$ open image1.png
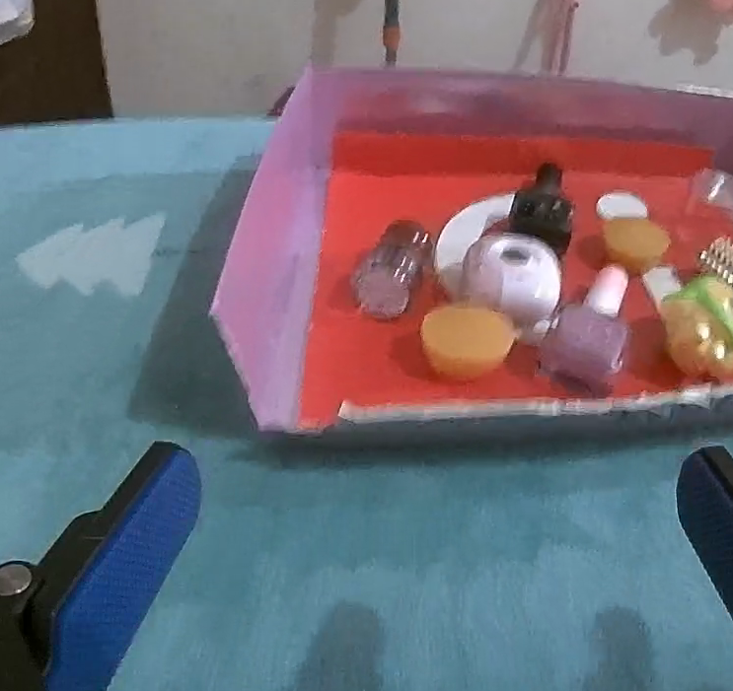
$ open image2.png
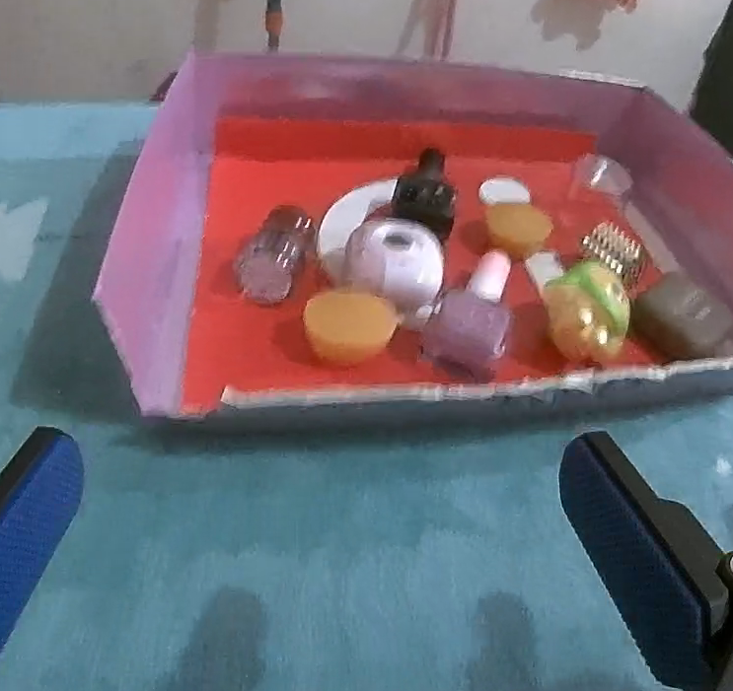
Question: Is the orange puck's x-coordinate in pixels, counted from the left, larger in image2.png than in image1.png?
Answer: no

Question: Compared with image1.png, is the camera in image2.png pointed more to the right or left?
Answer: right

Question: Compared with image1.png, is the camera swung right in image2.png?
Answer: yes

